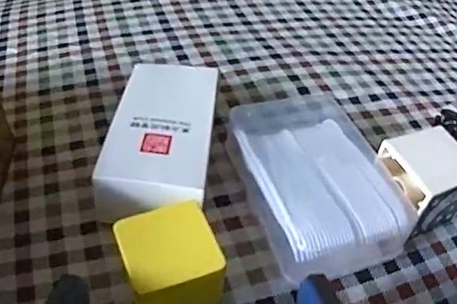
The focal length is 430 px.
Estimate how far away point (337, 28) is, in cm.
28.7
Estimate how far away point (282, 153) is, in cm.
16.4
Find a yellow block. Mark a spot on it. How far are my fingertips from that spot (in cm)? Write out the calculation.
Where the fingertips would meet: pixel (191, 285), depth ≈ 13.1 cm
Yellow block: pixel (171, 256), depth ≈ 12.8 cm
Forward = object depth - fingertip depth = 12.8 - 13.1 = -0.3 cm
Right of the fingertips ≈ -0.6 cm
Down from the fingertips ≈ -1.0 cm
Distance = sqrt(forward^2 + right^2 + down^2) = sqrt((-0.3)^2 + (-0.6)^2 + (-1.0)^2) = 1.2 cm
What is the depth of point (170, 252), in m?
0.129
